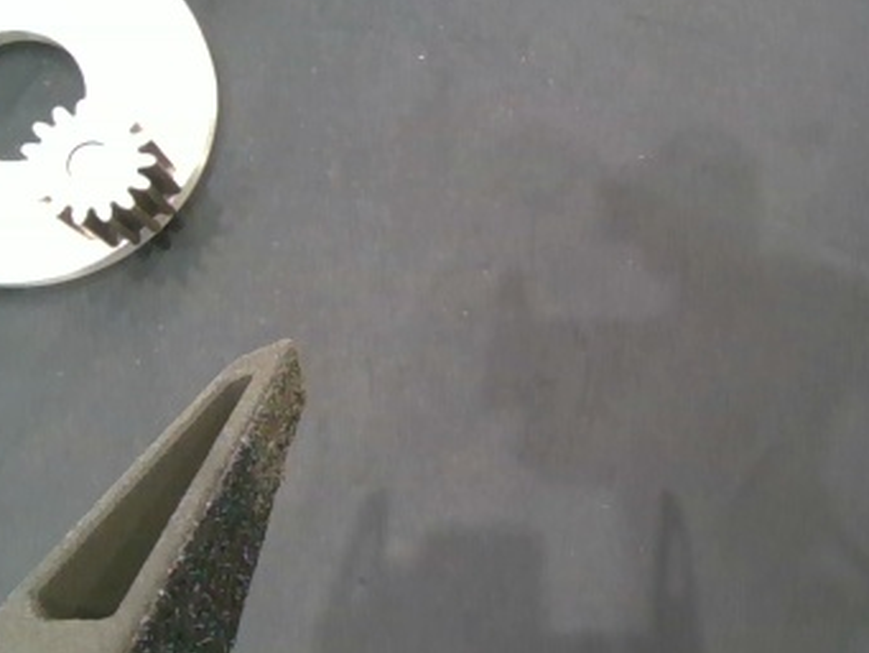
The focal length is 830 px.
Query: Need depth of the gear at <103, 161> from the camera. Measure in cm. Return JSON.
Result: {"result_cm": 28.5}
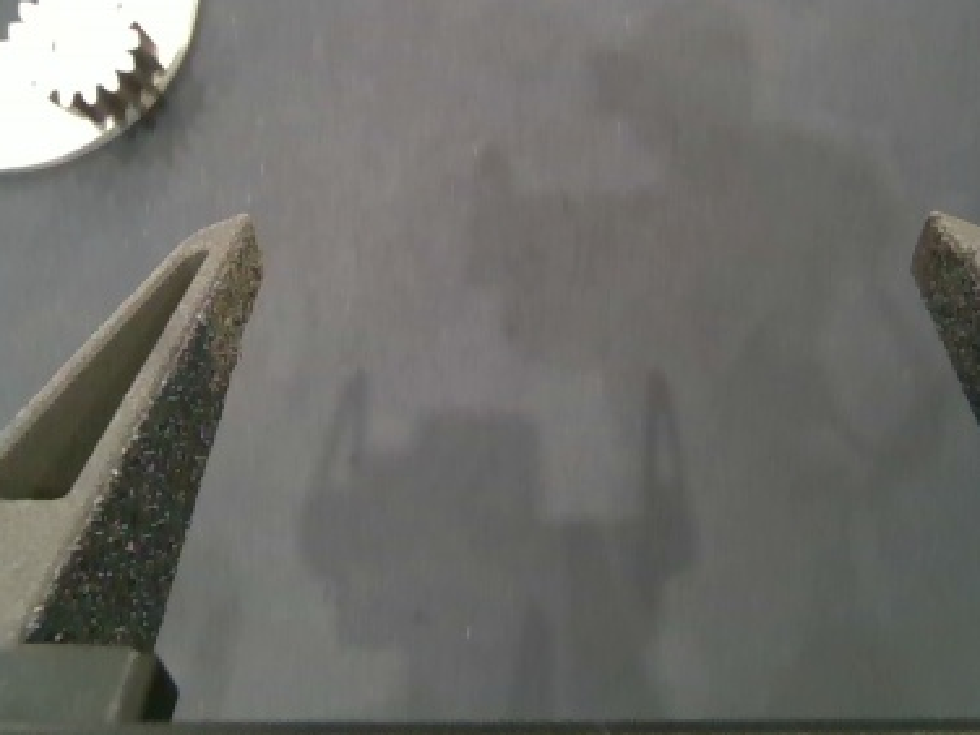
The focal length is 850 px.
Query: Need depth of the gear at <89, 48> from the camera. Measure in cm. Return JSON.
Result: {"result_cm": 28.6}
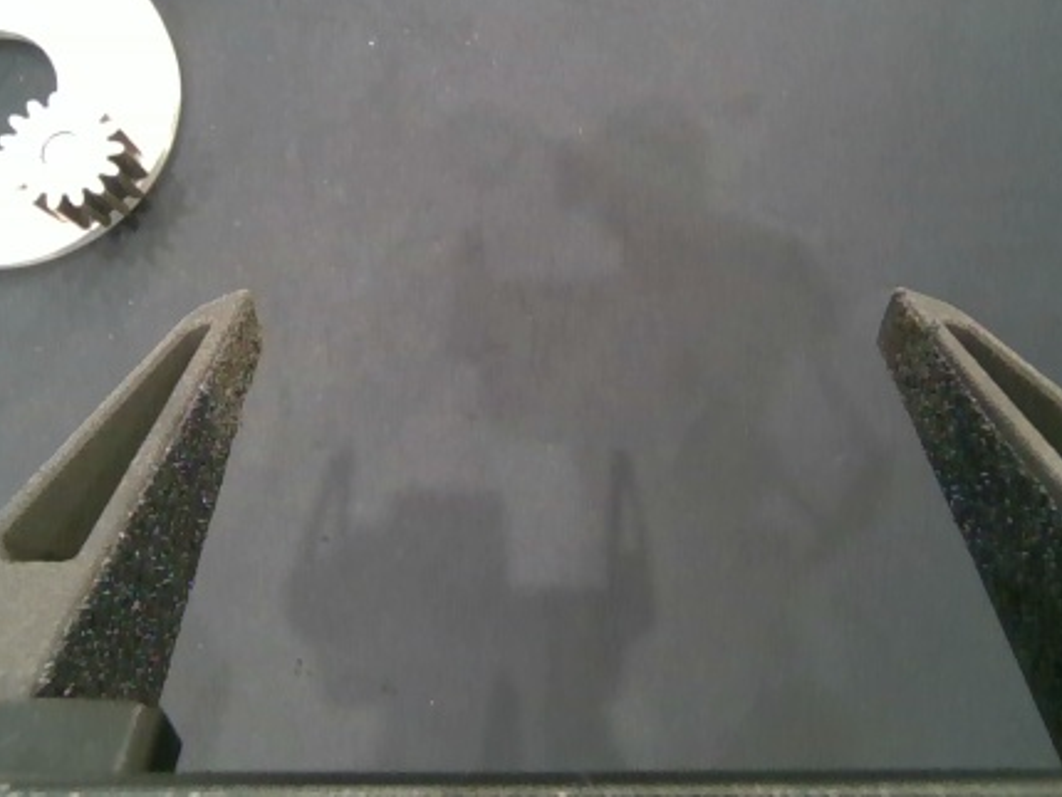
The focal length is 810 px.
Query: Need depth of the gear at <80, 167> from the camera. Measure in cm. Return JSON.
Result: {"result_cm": 28.9}
